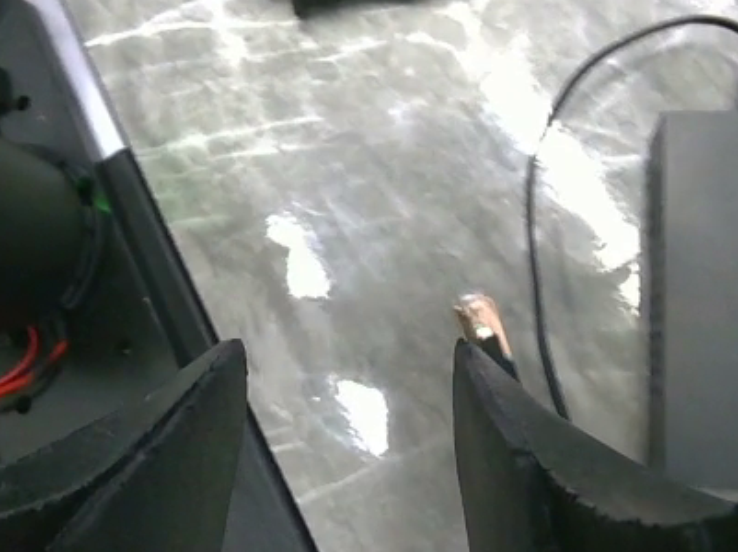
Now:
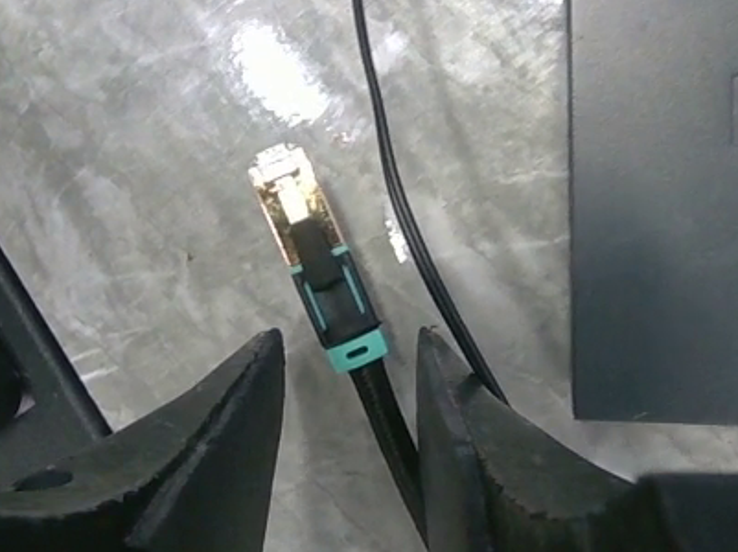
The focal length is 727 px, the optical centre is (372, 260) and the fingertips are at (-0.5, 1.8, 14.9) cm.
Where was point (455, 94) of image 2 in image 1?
[574, 270]
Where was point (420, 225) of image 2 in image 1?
[545, 354]
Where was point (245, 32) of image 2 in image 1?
[429, 215]
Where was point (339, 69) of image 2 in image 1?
[494, 245]
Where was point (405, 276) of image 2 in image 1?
[532, 389]
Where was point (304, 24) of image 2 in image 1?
[472, 215]
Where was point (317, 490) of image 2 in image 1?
[450, 547]
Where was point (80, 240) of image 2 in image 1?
[287, 345]
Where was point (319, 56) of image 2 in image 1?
[480, 236]
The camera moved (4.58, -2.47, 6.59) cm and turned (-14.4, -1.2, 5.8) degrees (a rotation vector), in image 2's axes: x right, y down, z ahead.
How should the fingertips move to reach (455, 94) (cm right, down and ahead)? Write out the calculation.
In image 1: (574, 270)
Lens distortion: small
With the camera's turn undone = (574, 270) rotated by (14.4, 1.2, -5.8) degrees = (588, 61)
Disparity in x = 588 − 455 = 133 px
Pixels from centre = 588 − 372 = 216 px
Depth = (focal length × move right − pixels from centre × move ahead) ÷ disparity = (727 × 4.58 − 216 × 6.59) ÷ 133 = (3329.66 − 1423.44) ÷ 133 = 1906.22 ÷ 133 = 14.3 cm
Right of the camera = (x − centre x) × depth ÷ focal length = (455 − 372) × 14.3 ÷ 727 = 1.6 cm
Down from the camera = (y − centre y) × depth ÷ focal length = (94 − 260) × 14.3 ÷ 727 = -3.3 cm
Offset = (right, down, depth) − fingertips = (1.6, -3.3, 14.3) − (-0.5, 1.8, 14.9) = (2.1, -5.1, -0.6) cm
Would the fingertips close on that exact spot? no
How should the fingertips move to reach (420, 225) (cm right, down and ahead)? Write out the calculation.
In image 1: (545, 354)
Lens distortion: small
With the camera's turn undone = (545, 354) rotated by (14.4, 1.2, -5.8) degrees = (561, 152)
Disparity in x = 561 − 420 = 141 px
Pixels from centre = 561 − 372 = 189 px
Depth = (focal length × move right − pixels from centre × move ahead) ÷ disparity = (727 × 4.58 − 189 × 6.59) ÷ 141 = (3329.66 − 1245.51) ÷ 141 = 2084.15 ÷ 141 = 14.8 cm
Right of the camera = (x − centre x) × depth ÷ focal length = (420 − 372) × 14.8 ÷ 727 = 1.0 cm
Down from the camera = (y − centre y) × depth ÷ focal length = (225 − 260) × 14.8 ÷ 727 = -0.7 cm
Offset = (right, down, depth) − fingertips = (1.0, -0.7, 14.8) − (-0.5, 1.8, 14.9) = (1.5, -2.5, -0.1) cm
Would the fingertips close on that exact spot? no
